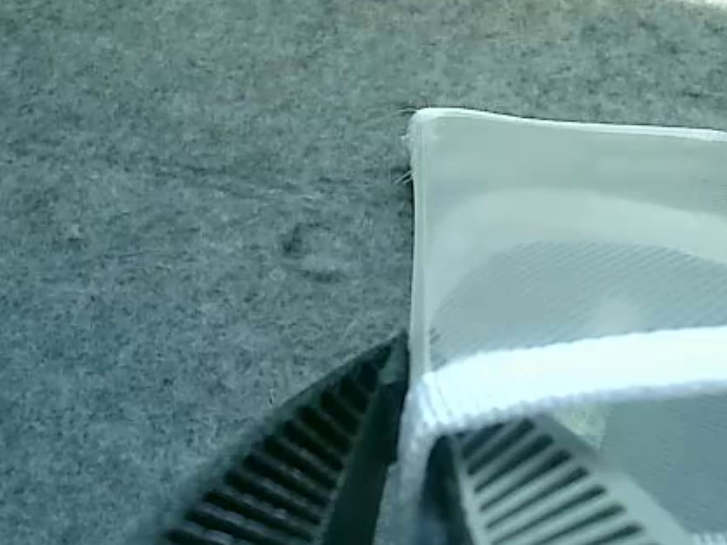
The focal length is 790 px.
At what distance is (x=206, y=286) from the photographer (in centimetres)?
29.8

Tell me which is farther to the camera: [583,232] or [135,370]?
[135,370]

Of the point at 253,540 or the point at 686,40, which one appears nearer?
the point at 253,540

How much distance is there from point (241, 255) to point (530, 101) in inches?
4.98

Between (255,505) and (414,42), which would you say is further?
(414,42)

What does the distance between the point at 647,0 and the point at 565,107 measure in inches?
2.39

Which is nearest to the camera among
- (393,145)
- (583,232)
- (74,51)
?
(583,232)

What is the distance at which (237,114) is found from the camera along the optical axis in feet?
1.05

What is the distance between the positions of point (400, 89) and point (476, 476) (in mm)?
237

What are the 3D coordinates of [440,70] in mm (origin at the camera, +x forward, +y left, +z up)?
(314, -31, 82)

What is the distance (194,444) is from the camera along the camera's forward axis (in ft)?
0.92

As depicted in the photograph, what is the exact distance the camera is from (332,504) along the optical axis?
97 mm

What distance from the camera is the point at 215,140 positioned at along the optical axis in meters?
0.32

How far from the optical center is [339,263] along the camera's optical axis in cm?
29.3

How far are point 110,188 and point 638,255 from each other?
0.20 metres

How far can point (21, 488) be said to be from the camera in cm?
28.3

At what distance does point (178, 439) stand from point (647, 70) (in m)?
0.22

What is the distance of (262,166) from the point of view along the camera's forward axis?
31.1cm

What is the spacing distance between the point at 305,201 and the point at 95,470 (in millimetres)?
119

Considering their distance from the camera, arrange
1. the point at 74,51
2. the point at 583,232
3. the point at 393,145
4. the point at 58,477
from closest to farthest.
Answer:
1. the point at 583,232
2. the point at 58,477
3. the point at 393,145
4. the point at 74,51

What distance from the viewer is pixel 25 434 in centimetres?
28.9

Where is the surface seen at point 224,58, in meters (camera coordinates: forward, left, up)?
(0.329, 0.057, 0.089)

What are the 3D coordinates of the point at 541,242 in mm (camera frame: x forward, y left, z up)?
(257, -59, 10)
